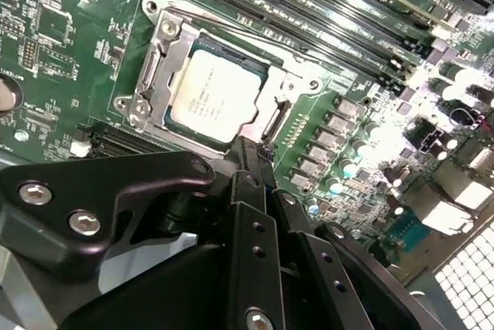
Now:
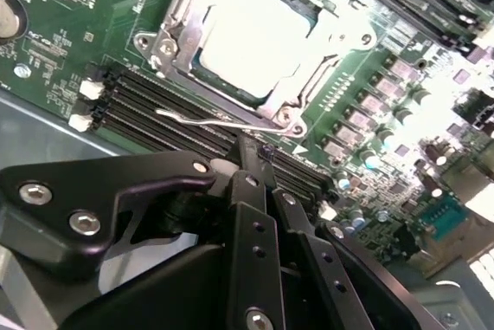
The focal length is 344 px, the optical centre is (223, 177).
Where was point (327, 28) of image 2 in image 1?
[277, 79]
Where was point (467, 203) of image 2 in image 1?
[424, 220]
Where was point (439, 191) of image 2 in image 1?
[400, 209]
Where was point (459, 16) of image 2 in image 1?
[390, 61]
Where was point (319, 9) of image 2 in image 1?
[268, 65]
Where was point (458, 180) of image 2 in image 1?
[416, 198]
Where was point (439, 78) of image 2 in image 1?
[385, 111]
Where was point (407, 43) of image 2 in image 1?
[351, 85]
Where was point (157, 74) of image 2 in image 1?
[137, 129]
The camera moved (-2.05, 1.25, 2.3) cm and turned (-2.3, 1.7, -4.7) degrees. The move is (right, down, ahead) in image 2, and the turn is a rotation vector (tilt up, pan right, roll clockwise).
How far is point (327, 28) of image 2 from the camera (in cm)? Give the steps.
In image 1: (277, 79)
Lens distortion: small
With the camera's turn undone = (277, 79) rotated by (2.3, -1.7, 4.7) degrees = (276, 69)
Shift in x = 276 - 327 = -51 px
Pixels from centre = 276 - 223 = 53 px
Depth = (focal length · move right - pixels from centre · move ahead) / shift = (344 · (-2.05) - 53 · 2.3) / (-51) = (-705.2 - 121.9) / (-51) = -827.1 / (-51) = 16.2 cm
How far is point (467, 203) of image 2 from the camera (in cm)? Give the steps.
In image 1: (424, 220)
Lens distortion: small
With the camera's turn undone = (424, 220) rotated by (2.3, -1.7, 4.7) degrees = (406, 221)
Shift in x = 406 - 467 = -61 px
Pixels from centre = 406 - 223 = 183 px
Depth = (focal length · move right - pixels from centre · move ahead) / shift = (344 · (-2.05) - 183 · 2.3) / (-61) = (-705.2 - 420.9) / (-61) = -1126.1 / (-61) = 18.5 cm
